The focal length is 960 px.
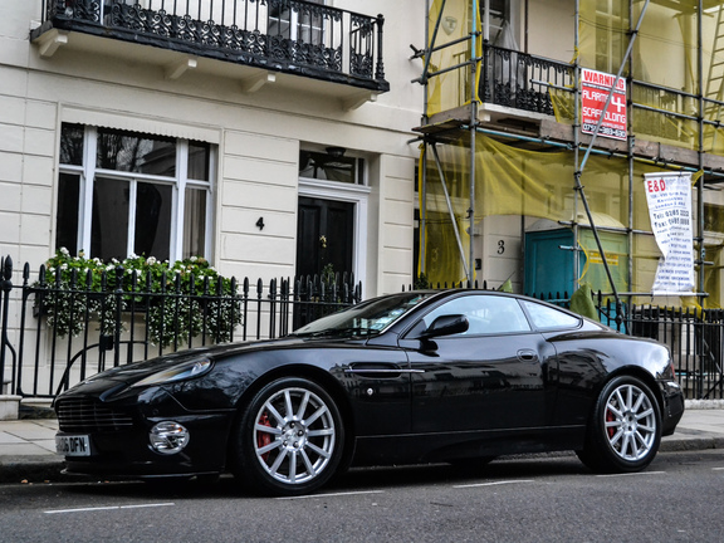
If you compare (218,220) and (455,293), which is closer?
(455,293)

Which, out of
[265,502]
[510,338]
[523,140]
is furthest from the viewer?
[523,140]

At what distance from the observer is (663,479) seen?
749 cm

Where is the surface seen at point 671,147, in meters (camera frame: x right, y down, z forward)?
(5.23, -2.09, 16.22)

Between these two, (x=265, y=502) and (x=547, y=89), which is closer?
(x=265, y=502)

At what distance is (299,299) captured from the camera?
11826mm

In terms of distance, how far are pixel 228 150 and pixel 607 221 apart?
246 inches

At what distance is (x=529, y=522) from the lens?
17.9 feet

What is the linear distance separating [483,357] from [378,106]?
894 cm

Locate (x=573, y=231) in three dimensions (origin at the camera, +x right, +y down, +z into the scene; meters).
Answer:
(3.33, -0.62, 15.12)

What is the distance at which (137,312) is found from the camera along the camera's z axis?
1278 cm

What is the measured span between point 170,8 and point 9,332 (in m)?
4.97

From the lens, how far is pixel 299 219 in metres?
14.9

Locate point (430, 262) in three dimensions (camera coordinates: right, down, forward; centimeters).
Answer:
(111, -15, 1563)

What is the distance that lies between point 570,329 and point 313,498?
284 centimetres

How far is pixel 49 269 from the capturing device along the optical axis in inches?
482

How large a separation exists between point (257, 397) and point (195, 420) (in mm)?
415

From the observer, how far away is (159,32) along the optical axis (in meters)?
12.8

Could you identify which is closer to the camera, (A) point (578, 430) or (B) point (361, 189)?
(A) point (578, 430)

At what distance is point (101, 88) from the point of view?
1305cm

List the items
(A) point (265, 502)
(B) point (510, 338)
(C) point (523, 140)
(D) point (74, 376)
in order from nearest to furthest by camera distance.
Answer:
(A) point (265, 502)
(B) point (510, 338)
(D) point (74, 376)
(C) point (523, 140)

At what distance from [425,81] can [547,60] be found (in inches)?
79.4

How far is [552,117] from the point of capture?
15.6 metres
